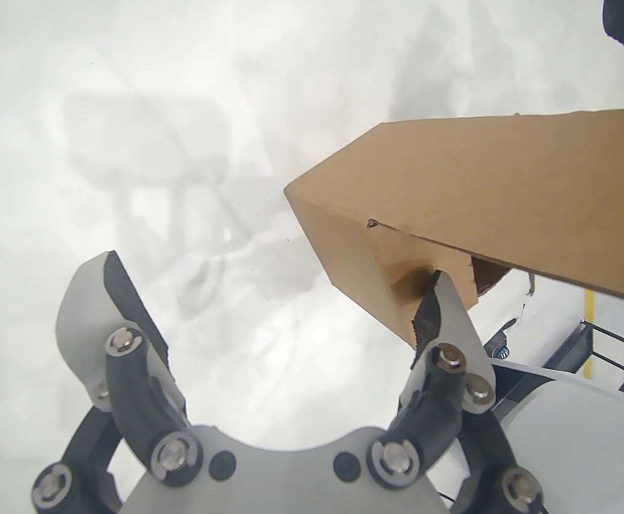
Say whether the spot at pixel (231, 133) is located less than 8 cm from the camera that shot this.
Options: Yes | No
No

Let me know the depth of the spot at pixel (260, 438).
Options: 22.8 cm | 32.9 cm | 15.8 cm | 11.0 cm
22.8 cm

Taking depth into account, what's the distance between the spot at pixel (260, 438) and the spot at pixel (15, 446)?
Options: 16.1 cm | 7.8 cm
16.1 cm

Tell me the distance from the viewpoint to the spot at pixel (15, 446).
Options: 39.8 cm | 14.0 cm | 23.6 cm | 67.2 cm
14.0 cm

I'm trying to tell which is farther from the camera, the spot at pixel (316, 331) or the spot at pixel (89, 95).
Options: the spot at pixel (89, 95) | the spot at pixel (316, 331)
the spot at pixel (316, 331)

Guess how far the spot at pixel (164, 299) is from the lens.
Options: 5.0 cm | 27.4 cm | 8.8 cm | 15.5 cm
15.5 cm

Give the depth of the spot at pixel (17, 92) relative to the camera.
Options: 10.0 cm | 5.5 cm | 3.0 cm | 1.7 cm
10.0 cm

